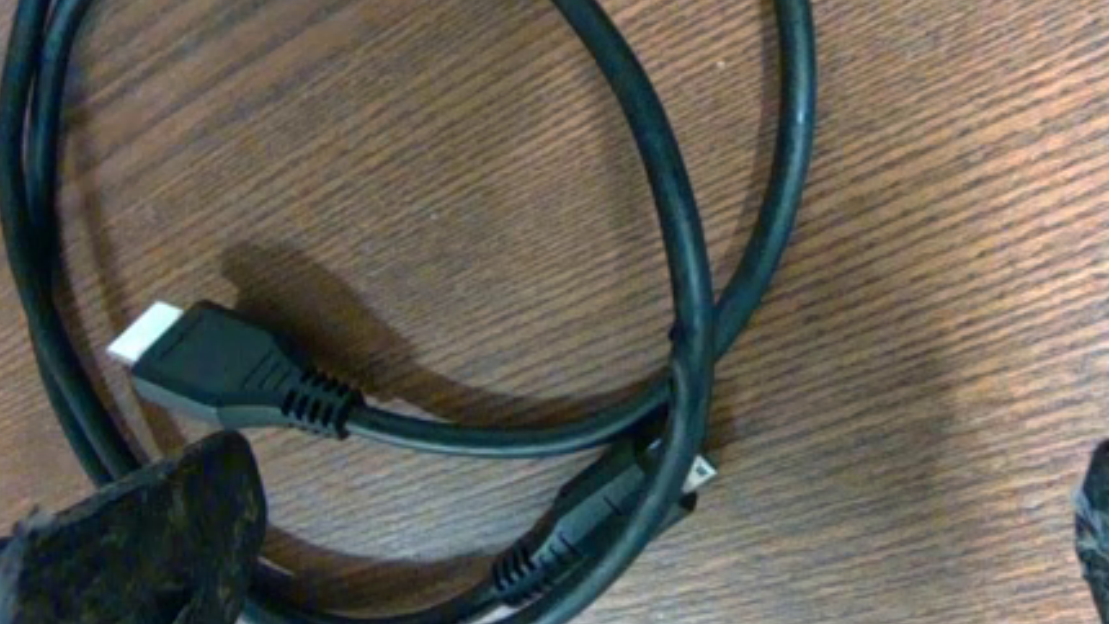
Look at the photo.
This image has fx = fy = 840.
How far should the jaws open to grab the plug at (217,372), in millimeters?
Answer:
19
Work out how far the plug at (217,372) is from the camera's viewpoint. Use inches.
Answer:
6.4
